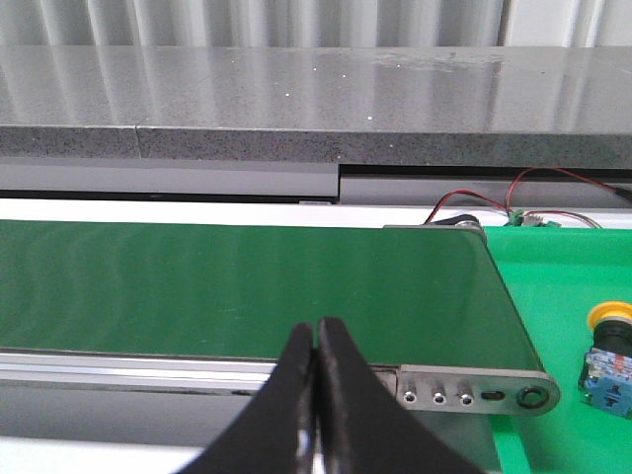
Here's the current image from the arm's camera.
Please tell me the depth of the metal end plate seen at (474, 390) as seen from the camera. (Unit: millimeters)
252 mm

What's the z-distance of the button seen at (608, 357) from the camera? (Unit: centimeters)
31.1 cm

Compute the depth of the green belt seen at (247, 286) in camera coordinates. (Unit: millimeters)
319 mm

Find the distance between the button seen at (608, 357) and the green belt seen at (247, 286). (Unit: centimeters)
23.5 cm

